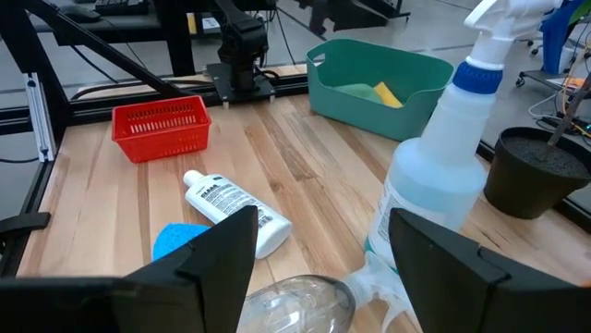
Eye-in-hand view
In the end effector's own frame, reaching the blue sponge takes a move of 157 mm left, 152 mm down and 228 mm forward.
